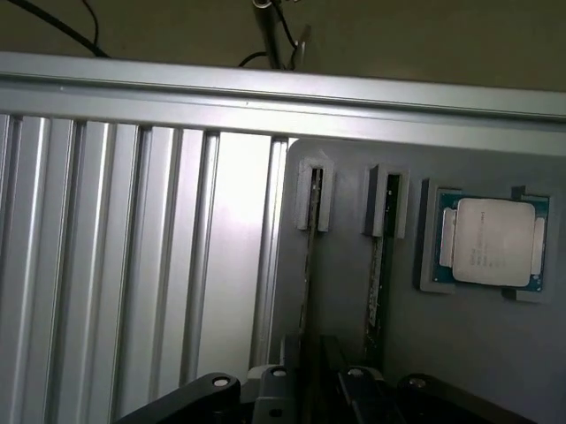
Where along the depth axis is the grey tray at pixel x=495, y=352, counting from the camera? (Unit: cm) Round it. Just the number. 18
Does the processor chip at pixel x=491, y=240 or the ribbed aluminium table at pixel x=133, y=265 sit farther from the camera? ribbed aluminium table
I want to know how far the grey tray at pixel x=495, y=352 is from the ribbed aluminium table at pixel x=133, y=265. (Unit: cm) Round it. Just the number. 20
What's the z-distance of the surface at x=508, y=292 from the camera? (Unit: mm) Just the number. 178
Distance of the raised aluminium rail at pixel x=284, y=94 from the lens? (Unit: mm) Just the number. 193
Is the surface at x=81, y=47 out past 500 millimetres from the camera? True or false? True.
